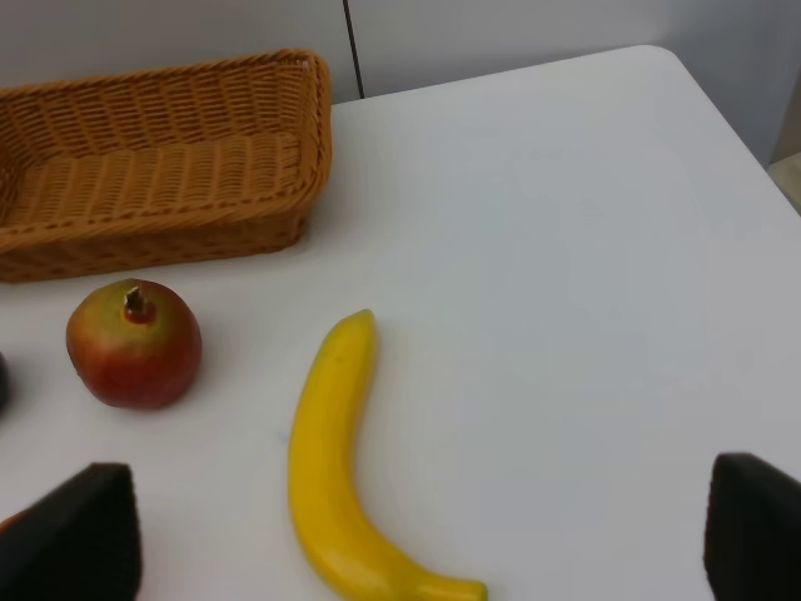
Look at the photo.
Query: If a cloth were dragged sideways across the view toward the right, which would be the final one it met, the red fruit at (134, 344) or the banana?
Result: the banana
Query: If the red fruit at (134, 344) and the banana swapped places, on which side of the banana would the red fruit at (134, 344) then be in the image, right or left?
Result: right
